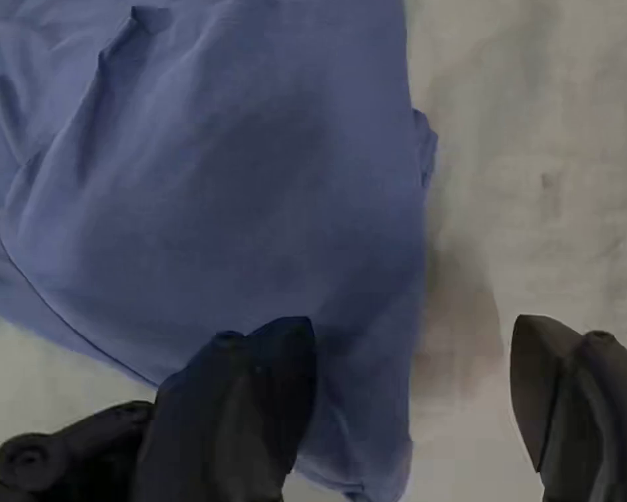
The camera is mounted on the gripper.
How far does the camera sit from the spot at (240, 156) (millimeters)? 159 millimeters
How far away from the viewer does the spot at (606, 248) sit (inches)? 4.5 inches
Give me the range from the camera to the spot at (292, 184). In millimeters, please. 151 millimeters
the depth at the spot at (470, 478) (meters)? 0.115 meters
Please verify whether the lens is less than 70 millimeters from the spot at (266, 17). no
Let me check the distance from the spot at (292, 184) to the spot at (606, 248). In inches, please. 5.0 inches
